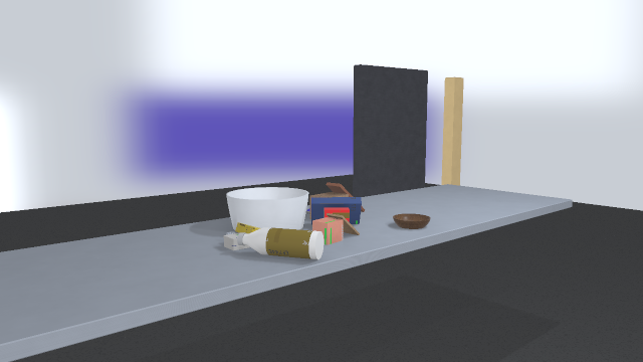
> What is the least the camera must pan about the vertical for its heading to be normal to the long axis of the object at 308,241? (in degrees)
About 18°
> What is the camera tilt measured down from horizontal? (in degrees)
About 8°
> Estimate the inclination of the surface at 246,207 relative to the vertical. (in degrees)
About 8°
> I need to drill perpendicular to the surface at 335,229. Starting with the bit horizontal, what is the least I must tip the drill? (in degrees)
About 0°
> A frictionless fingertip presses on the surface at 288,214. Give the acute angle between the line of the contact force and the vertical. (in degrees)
About 80°
